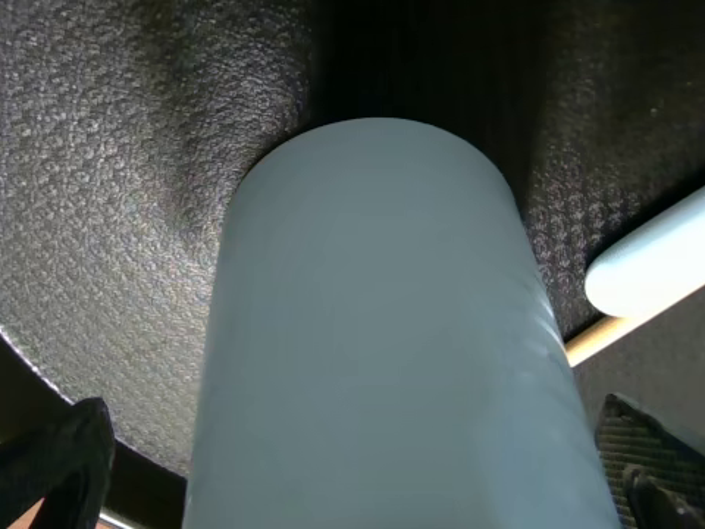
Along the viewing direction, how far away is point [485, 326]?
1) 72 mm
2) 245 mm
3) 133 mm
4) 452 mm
1
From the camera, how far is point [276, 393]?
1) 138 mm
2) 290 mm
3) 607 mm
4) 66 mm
4
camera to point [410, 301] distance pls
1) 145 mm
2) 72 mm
2
